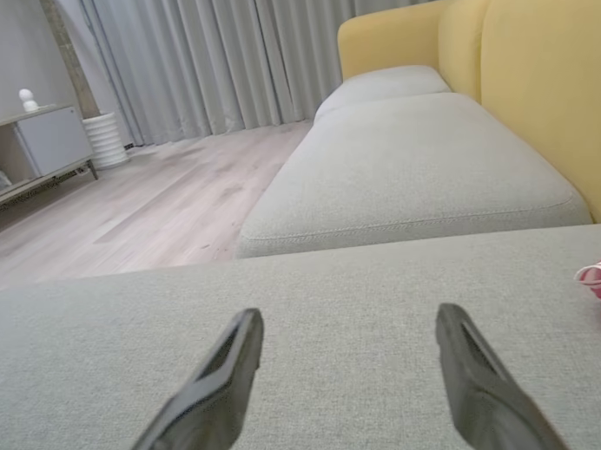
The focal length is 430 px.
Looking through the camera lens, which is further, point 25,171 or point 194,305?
point 25,171

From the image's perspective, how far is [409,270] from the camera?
0.39m

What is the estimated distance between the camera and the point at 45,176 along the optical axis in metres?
2.66

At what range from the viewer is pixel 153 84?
3.89 m

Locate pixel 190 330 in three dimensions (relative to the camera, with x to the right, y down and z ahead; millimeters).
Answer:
(-94, 92, 370)

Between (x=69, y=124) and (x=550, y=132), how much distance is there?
2.88 m

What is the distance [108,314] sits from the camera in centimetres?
44.2

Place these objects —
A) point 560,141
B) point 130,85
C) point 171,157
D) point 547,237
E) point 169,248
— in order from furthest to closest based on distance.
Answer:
point 130,85 > point 171,157 > point 169,248 > point 560,141 > point 547,237

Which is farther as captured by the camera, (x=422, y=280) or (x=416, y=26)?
(x=416, y=26)

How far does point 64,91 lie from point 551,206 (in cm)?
354.0

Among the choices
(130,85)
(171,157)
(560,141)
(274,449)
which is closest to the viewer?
(274,449)

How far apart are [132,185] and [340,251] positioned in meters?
2.48

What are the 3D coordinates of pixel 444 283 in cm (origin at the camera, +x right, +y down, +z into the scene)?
(12.3, 5.0, 35.5)

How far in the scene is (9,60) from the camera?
2.95 m

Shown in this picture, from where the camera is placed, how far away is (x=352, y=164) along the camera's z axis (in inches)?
32.56

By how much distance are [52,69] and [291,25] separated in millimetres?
1728

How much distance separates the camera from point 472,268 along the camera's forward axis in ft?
1.22

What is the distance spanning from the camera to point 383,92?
187.9 centimetres

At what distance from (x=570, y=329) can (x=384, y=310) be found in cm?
13.4

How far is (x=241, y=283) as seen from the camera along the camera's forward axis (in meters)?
0.44

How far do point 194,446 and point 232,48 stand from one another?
3919 millimetres

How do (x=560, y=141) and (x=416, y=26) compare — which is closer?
(x=560, y=141)

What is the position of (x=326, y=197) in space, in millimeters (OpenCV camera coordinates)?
(44, -43, 709)
